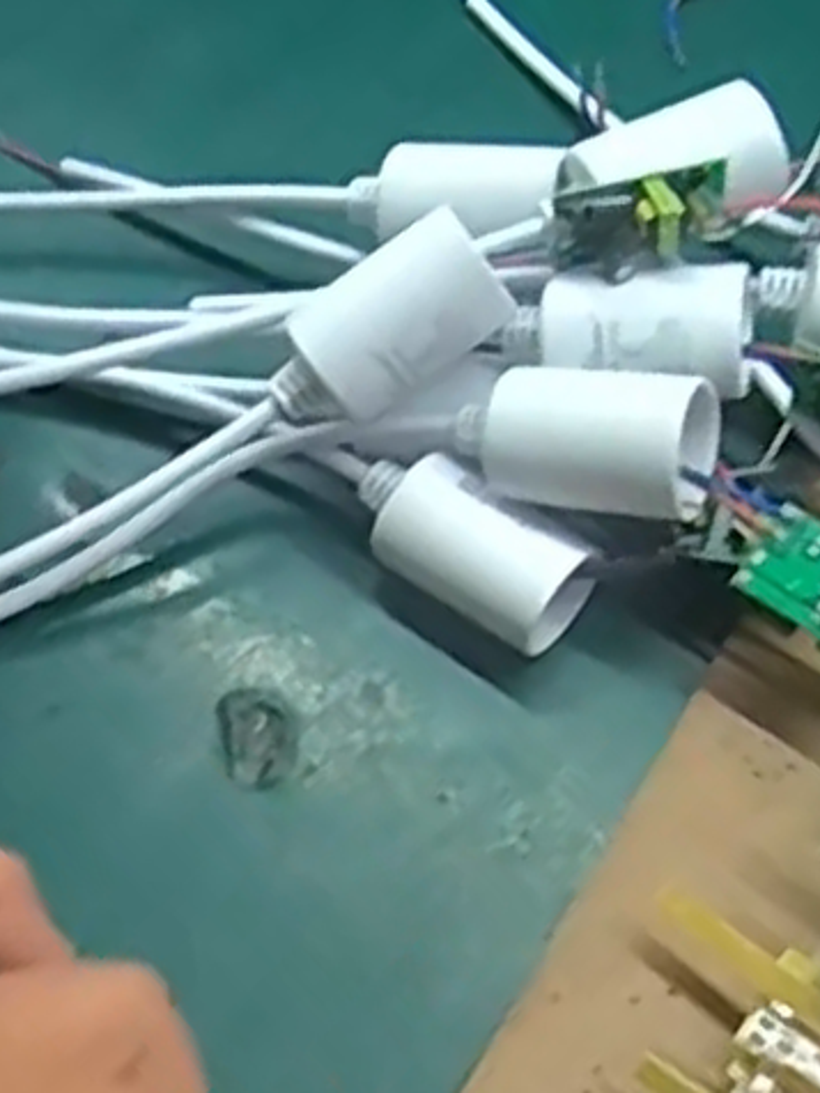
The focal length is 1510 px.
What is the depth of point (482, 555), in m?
0.31
